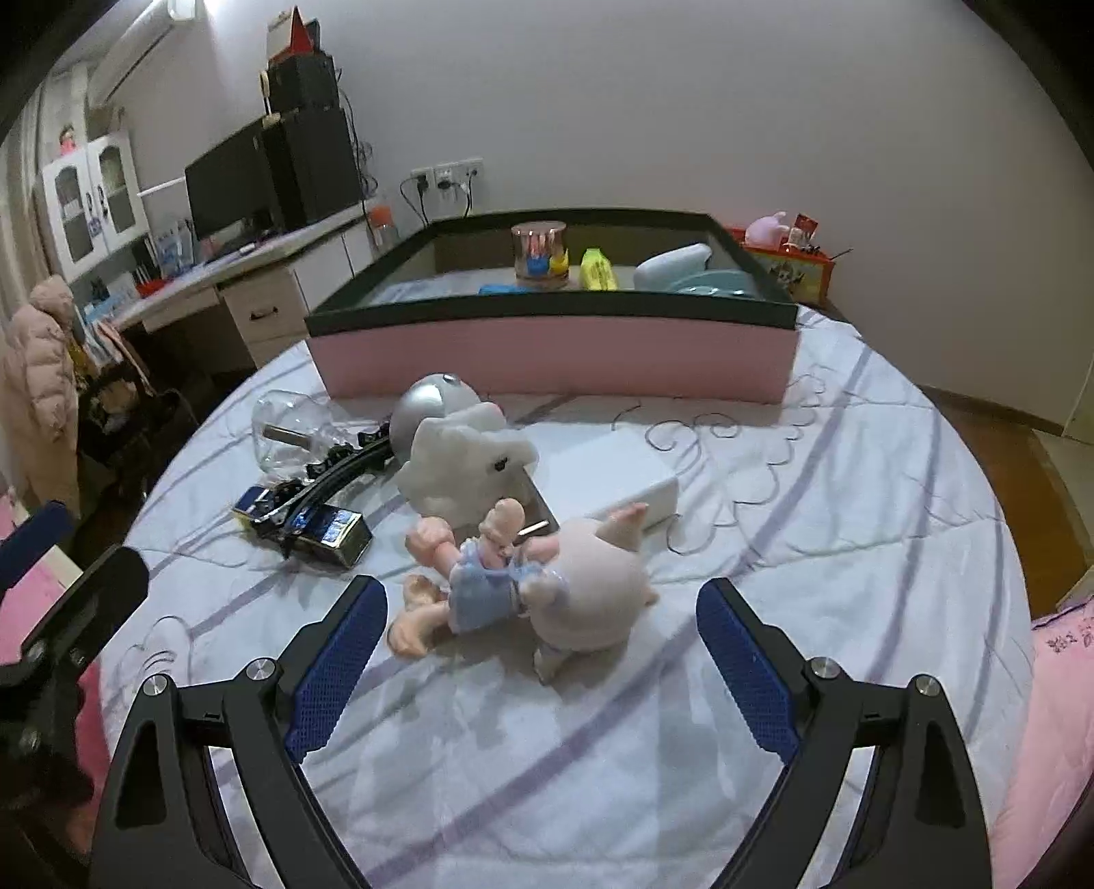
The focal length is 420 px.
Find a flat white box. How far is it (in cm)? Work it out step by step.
Position in the image: (609, 471)
Edges: (536, 475), (678, 479)
Apparent size = sqrt((678 - 536)^2 + (479 - 475)^2) = 142 px
Actual size: about 5.2 cm
Distance = focal length * actual size / apparent size = 420 * 5.2 / 142 = 15.4 cm
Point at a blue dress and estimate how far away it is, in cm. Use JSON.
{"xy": [483, 593], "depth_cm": 11.3}
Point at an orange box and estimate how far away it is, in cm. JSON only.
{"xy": [794, 266], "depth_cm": 91.0}
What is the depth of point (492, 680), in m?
0.12
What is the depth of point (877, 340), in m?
1.16
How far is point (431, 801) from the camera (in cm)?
9.1
